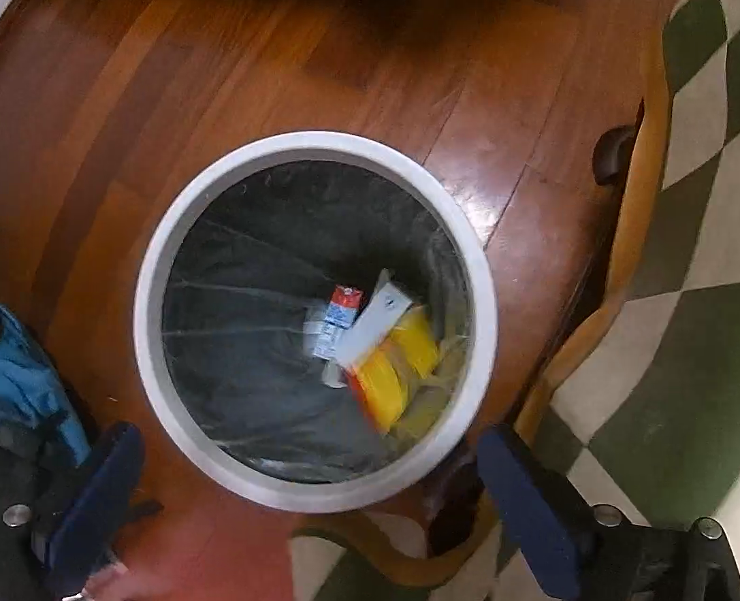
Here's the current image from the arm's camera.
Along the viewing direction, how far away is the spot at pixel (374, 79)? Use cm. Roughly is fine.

54 cm.

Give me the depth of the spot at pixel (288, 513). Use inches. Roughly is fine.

20 in.

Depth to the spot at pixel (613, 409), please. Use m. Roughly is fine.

0.15 m.

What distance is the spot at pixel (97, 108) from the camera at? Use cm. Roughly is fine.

65 cm.

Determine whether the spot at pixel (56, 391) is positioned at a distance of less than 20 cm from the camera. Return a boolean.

False

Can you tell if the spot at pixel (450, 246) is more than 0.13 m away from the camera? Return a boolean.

True

